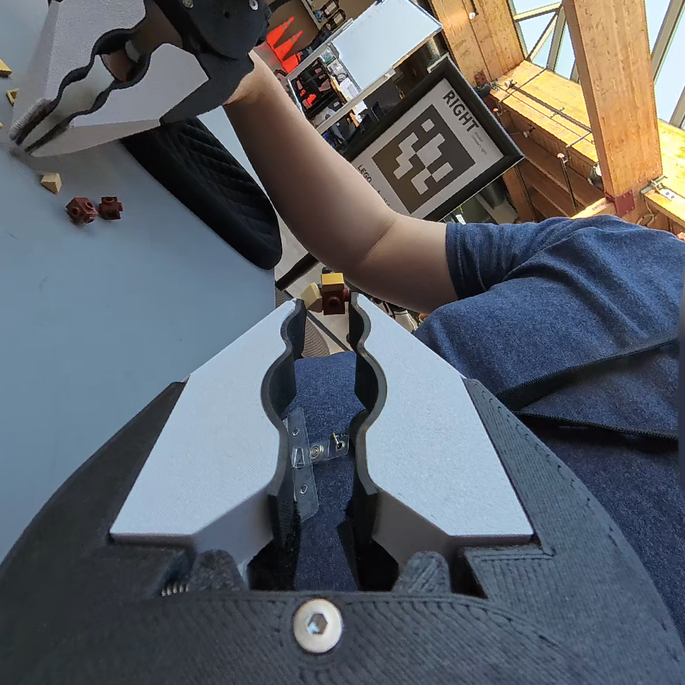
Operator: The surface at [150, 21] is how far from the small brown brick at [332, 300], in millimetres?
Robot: 206 millimetres
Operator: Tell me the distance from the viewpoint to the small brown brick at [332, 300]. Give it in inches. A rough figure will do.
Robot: 6 inches
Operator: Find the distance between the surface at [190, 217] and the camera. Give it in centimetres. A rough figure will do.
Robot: 31 centimetres
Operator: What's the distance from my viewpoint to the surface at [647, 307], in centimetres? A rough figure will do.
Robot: 29 centimetres
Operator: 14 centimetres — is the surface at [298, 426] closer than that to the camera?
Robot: no
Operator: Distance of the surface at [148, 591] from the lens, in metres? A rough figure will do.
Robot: 0.06 metres
